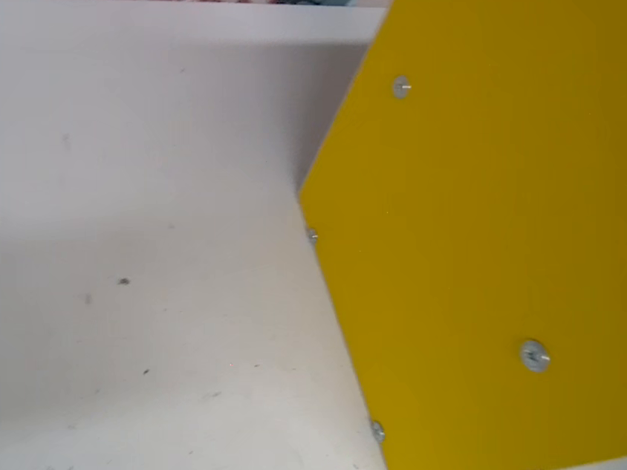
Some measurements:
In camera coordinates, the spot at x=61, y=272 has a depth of 292 millimeters.
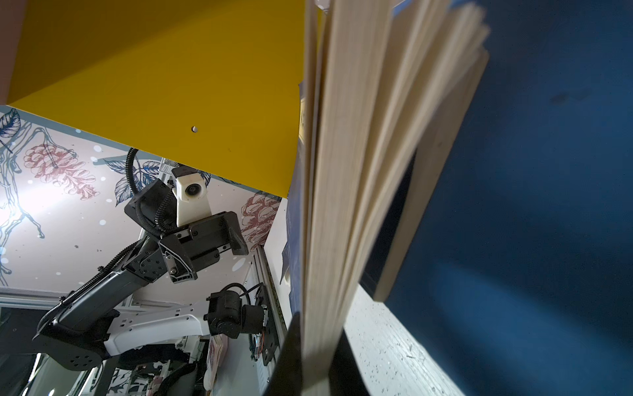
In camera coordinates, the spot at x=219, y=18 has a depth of 212 millimeters.
